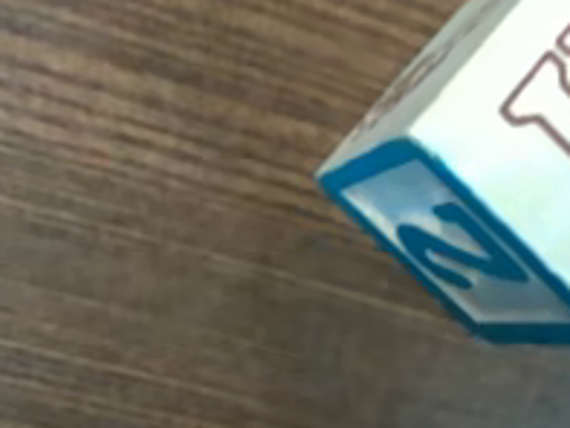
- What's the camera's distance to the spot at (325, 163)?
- Roughly 11.0 cm from the viewpoint.
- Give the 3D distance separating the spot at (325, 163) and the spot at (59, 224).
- Estimated: 3.1 cm.
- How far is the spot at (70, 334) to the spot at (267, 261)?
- Roughly 2.4 cm in a straight line.
